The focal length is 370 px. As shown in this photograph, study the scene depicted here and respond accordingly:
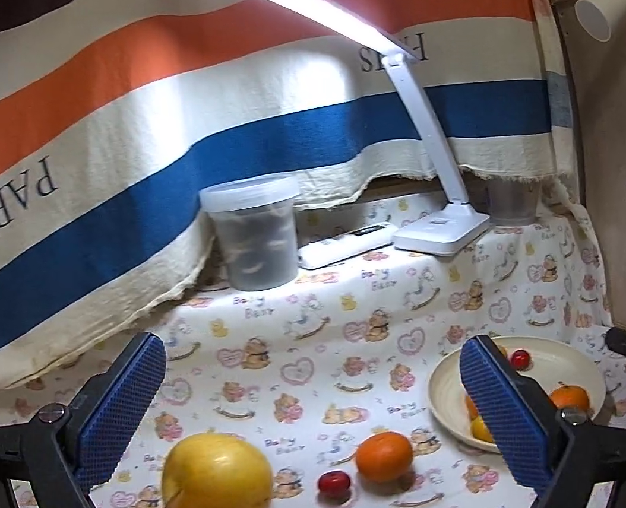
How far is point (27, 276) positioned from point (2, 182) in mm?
89

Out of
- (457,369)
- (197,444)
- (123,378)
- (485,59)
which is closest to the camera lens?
(123,378)

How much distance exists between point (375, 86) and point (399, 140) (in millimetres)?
79

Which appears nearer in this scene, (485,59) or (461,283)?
(485,59)

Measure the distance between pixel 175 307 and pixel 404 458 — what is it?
0.252 meters

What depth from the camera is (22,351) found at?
0.254 metres

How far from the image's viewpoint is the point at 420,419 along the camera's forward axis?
33.5cm

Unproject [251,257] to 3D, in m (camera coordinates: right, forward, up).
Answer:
(-0.061, 0.358, -0.003)

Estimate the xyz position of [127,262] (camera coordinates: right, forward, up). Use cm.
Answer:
(-16.2, 29.0, -0.9)

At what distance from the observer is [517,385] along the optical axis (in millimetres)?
79

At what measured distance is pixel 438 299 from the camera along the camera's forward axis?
1.308 ft

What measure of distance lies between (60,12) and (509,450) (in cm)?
42.1

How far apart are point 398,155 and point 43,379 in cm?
52.2

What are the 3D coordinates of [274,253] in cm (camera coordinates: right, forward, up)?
(-3.9, 36.3, 0.1)

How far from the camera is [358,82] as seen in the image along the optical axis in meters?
0.408

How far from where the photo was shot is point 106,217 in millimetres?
279

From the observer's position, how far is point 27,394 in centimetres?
30.0

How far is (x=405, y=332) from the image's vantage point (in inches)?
15.56

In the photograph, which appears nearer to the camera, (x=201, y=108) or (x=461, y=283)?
(x=201, y=108)

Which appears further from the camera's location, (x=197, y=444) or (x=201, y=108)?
(x=201, y=108)

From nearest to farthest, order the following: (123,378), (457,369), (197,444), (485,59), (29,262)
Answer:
(123,378) < (197,444) < (29,262) < (485,59) < (457,369)

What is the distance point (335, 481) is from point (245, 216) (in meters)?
0.250

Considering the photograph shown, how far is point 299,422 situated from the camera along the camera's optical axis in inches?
14.11
